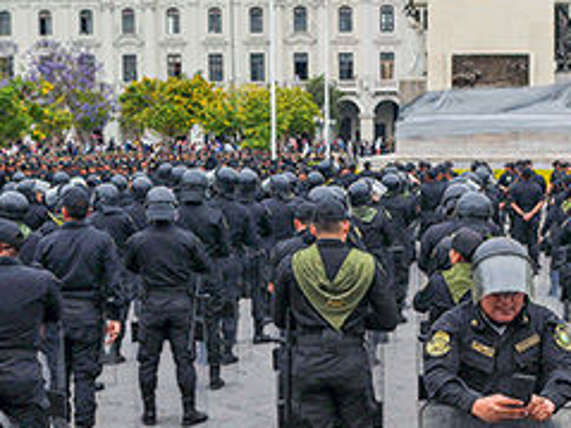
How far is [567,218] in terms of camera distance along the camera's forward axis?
12.6m

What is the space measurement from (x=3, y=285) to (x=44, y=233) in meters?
4.46

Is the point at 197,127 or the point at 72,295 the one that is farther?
the point at 197,127

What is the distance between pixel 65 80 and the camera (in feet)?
177

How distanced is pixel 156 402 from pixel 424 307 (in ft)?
11.2

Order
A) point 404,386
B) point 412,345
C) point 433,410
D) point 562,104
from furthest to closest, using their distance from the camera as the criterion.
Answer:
point 562,104, point 412,345, point 404,386, point 433,410

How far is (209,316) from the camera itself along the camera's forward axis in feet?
34.4

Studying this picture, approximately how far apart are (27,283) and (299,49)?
76125 mm

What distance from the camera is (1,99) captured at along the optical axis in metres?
33.8

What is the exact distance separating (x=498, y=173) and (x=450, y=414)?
18.2 meters

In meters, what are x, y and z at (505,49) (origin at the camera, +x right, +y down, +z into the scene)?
(5.91, -4.46, 29.01)

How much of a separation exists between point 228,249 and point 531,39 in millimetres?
20371

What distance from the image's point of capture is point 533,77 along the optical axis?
2892 centimetres

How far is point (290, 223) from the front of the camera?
13.3 m

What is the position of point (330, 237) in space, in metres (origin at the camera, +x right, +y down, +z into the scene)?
(0.26, 0.14, 6.20)

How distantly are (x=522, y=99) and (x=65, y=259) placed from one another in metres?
20.7

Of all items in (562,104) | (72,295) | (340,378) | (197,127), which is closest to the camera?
(340,378)

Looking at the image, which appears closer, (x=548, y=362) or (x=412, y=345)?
(x=548, y=362)

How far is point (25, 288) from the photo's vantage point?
612 cm

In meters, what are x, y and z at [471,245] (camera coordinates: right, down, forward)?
(1.25, 0.21, 7.23)

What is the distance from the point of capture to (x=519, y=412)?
3968 mm

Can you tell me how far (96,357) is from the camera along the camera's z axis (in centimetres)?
850

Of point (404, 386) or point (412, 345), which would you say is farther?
point (412, 345)
